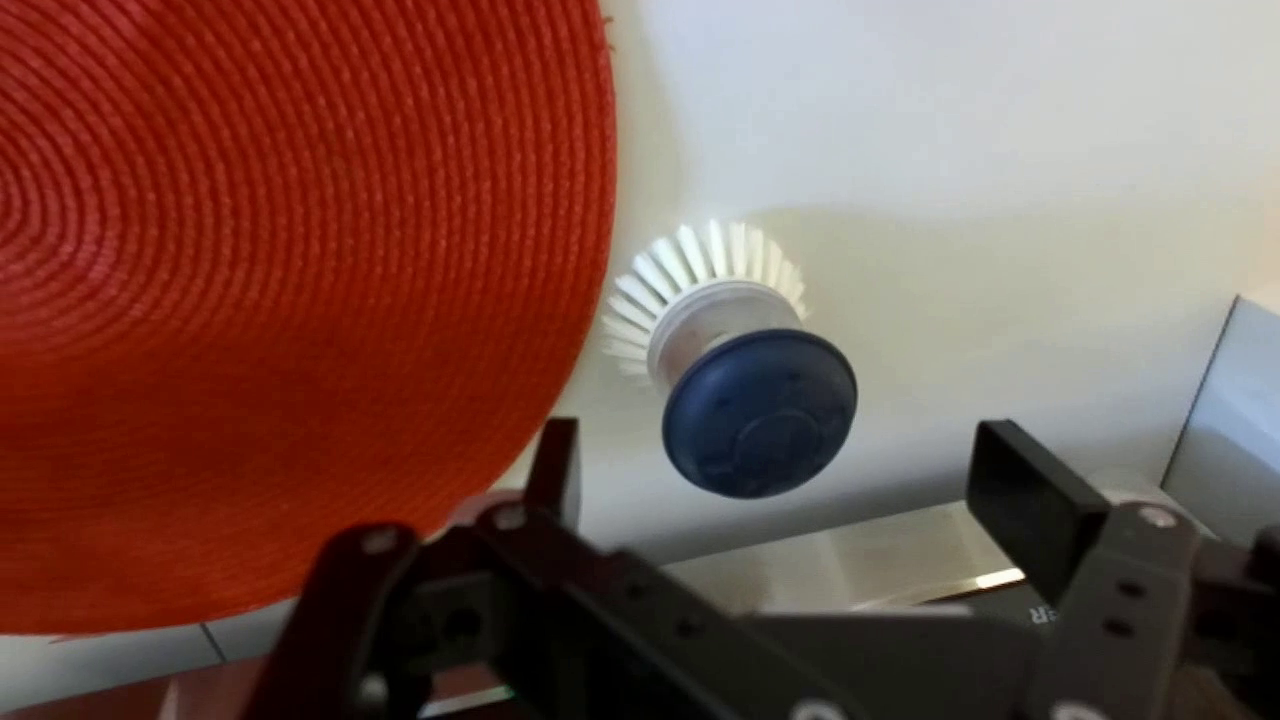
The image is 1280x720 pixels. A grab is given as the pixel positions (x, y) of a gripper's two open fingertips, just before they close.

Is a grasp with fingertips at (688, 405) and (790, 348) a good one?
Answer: No

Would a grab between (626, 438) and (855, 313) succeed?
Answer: Yes

